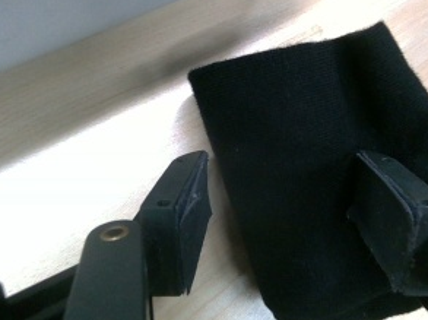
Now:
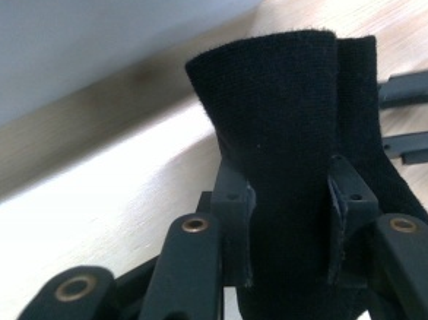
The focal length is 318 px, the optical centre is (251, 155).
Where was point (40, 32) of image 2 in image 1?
out of view
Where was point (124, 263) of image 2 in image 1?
hidden
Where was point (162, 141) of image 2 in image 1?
[148, 126]
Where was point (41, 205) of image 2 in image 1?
out of view
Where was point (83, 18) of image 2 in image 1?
out of view
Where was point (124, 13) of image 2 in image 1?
out of view
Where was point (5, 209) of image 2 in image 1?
out of view
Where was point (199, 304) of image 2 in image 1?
on the gripper
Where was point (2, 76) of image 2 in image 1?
out of view
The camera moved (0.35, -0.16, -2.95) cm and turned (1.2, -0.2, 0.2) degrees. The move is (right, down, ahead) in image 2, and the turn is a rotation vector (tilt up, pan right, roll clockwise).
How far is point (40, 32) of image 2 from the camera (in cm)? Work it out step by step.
Match in image 1: out of view, so can't triangulate
Estimated depth ≈ 8.2 cm
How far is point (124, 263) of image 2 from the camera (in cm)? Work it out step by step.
Match in image 1: hidden, so can't triangulate
Estimated depth ≈ 13.2 cm
